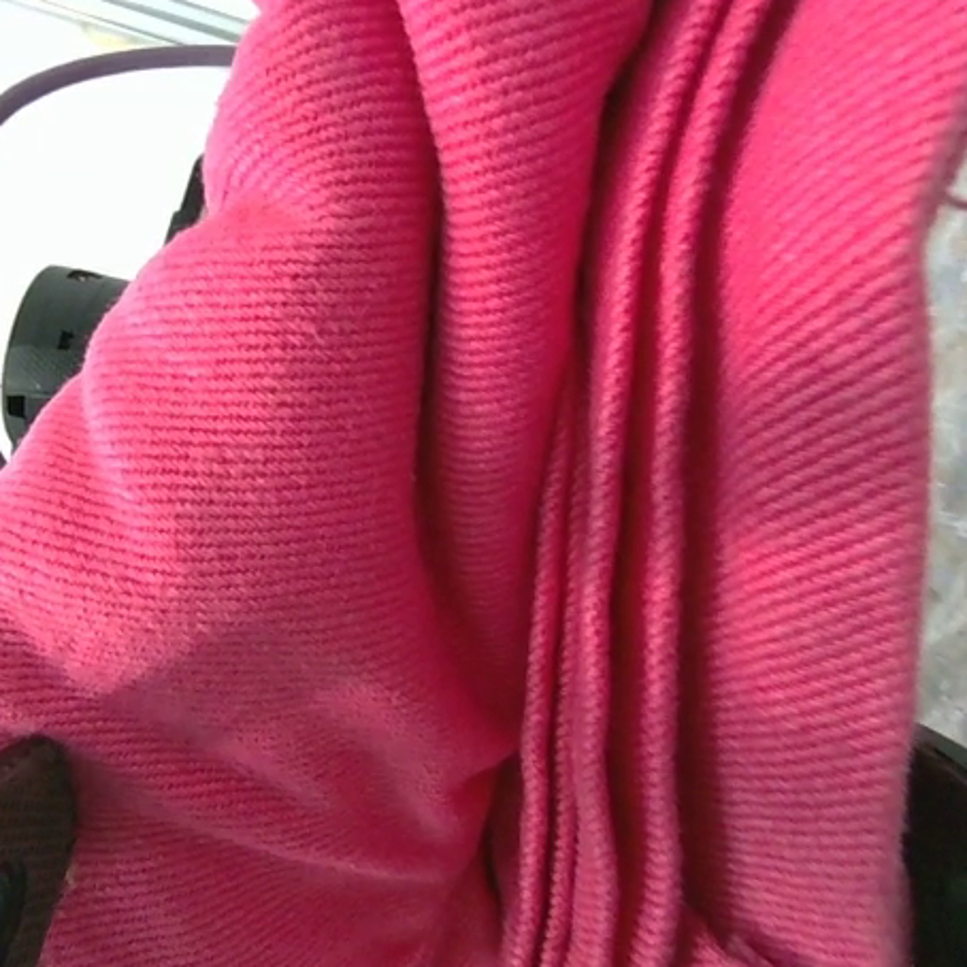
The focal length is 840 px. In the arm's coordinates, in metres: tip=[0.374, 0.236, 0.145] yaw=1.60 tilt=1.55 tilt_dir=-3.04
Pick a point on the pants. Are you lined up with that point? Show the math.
Pants: at (574, 490)
Spot straight below the gripper: (468, 775)
Offset right in the picture ≈ 0.036 m
Offset up in the picture ≈ 0.004 m
Picture right, in the arm's axes = (cos(yaw), sin(yaw)) = (cos(1.60), sin(1.60)) = (-0.029, 1.000)
Picture up, in the arm's axes = (-sin(yaw), cos(yaw)) = (-1.000, -0.029)
Move = offset right × picture right + offset up × picture up = 0.036 × (-0.029, 1.000) + 0.004 × (-1.000, -0.029) = (-0.005, 0.036) m
Target = tip + move = (0.374, 0.236) + (-0.005, 0.036) = (0.369, 0.272) m
Length of the move = √((-0.005)² + 0.036²) = 0.036 m
Lined up (within 0.02 m)? 0.036 ≥ 0.02, so no
